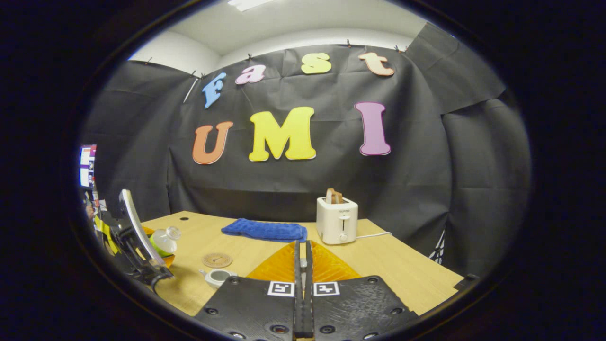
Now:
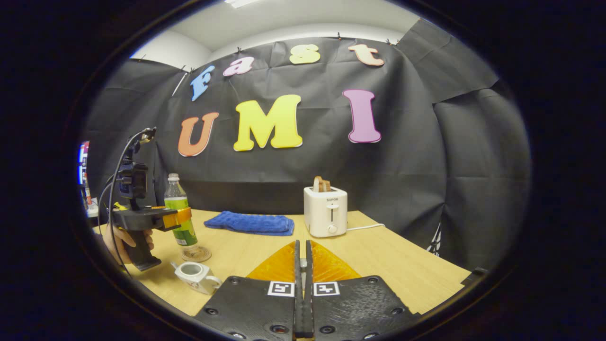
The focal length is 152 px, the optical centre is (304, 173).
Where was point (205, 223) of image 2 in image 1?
[222, 230]
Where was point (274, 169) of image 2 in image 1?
[289, 179]
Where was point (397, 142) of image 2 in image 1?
[406, 154]
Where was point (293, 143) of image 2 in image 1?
[307, 155]
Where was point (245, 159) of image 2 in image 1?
[260, 169]
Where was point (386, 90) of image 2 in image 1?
[396, 101]
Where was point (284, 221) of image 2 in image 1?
[298, 229]
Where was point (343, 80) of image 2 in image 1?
[355, 92]
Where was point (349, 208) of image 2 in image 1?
[359, 218]
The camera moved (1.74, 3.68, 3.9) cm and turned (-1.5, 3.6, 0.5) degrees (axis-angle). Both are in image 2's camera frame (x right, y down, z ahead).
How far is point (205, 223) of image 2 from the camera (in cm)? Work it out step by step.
Match in image 1: (222, 230)
Lens distortion: too large to triangulate
Depth by eye ≈ 49.8 cm
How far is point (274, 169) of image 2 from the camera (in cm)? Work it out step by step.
Match in image 1: (289, 179)
Lens distortion: small
Corrected for the turn = (289, 179) rotated by (1.5, -3.6, -0.5) degrees = (279, 175)
Parallax in y = 175 - 169 = 6 px, too small to triangulate
Depth by eye ≈ 66.8 cm
